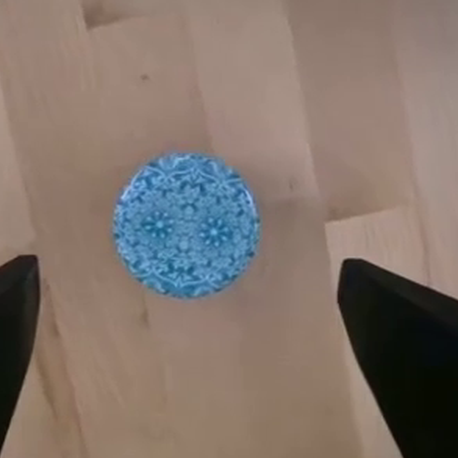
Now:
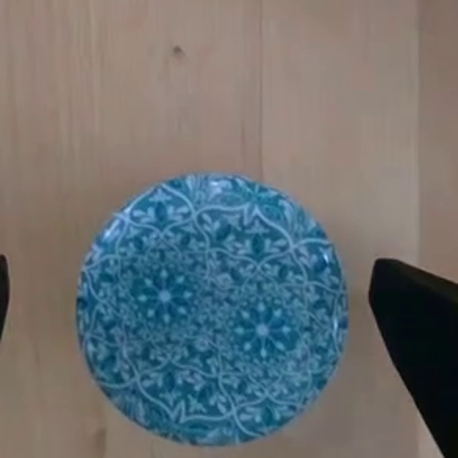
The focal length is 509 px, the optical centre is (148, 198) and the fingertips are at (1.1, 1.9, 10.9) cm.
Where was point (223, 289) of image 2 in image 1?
[189, 215]
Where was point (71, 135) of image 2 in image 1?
[90, 143]
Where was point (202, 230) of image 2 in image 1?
[171, 186]
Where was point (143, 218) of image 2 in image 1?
[140, 186]
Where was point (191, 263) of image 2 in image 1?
[169, 204]
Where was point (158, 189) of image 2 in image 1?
[145, 169]
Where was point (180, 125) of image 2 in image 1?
[154, 123]
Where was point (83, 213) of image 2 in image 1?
[107, 187]
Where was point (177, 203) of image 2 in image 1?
[156, 175]
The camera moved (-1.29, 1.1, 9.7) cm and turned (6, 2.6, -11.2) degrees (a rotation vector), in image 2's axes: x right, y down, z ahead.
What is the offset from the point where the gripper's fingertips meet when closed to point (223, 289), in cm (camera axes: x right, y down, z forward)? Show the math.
In image 1: (189, 215)
Lens distortion: small
Without the rotation = (189, 215) rotated by (-6, -2.6, 11.2) degrees = (157, 274)
Disparity in x = 157 − 223 = -66 px
Pixels from centre = 157 − 148 = 9 px
Depth = (focal length × move right − pixels from centre × move ahead) ÷ disparity = (509 × (-1.29) − 9 × 9.7) ÷ (-66) = (-656.61 − 87.3) ÷ (-66) = -743.91 ÷ (-66) = 11.3 cm
Right of the camera = (x − centre x) × depth ÷ focal length = (223 − 148) × 11.3 ÷ 509 = 1.7 cm
Down from the camera = (y − centre y) × depth ÷ focal length = (289 − 198) × 11.3 ÷ 509 = 2.0 cm
From the fingertips = (right, down, depth) − fingertips = (1.7, 2.0, 11.3) − (1.1, 1.9, 10.9) = (0.6, 0.1, 0.4) cm
Between the fingers? yes
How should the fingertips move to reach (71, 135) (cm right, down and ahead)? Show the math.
In image 1: (90, 143)
Lens distortion: small
Without the rotation = (90, 143) rotated by (-6, -2.6, 11.2) degrees = (74, 184)
Disparity in y = 184 − 135 = 49 px
Pixels from centre = 184 − 198 = -14 px
Depth = (focal length × move down − pixels from centre × move ahead) ÷ disparity = (509 × 1.1 − (-14) × 9.7) ÷ 49 = (559.9 − (-135.8)) ÷ 49 = 695.7 ÷ 49 = 14.2 cm
Right of the camera = (x − centre x) × depth ÷ focal length = (71 − 148) × 14.2 ÷ 509 = -2.1 cm
Down from the camera = (y − centre y) × depth ÷ focal length = (135 − 198) × 14.2 ÷ 509 = -1.8 cm
From the fingertips = (right, down, depth) − fingertips = (-2.1, -1.8, 14.2) − (1.1, 1.9, 10.9) = (-3.2, -3.7, 3.3) cm
Between the fingers? no
